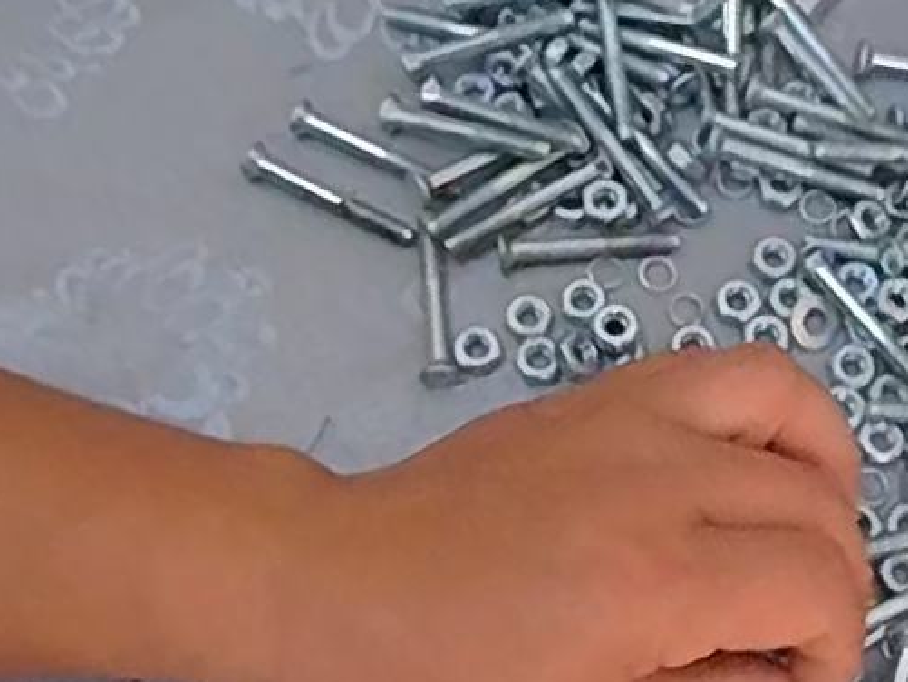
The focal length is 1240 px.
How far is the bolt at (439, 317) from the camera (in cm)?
36.2
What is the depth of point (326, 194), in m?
0.370
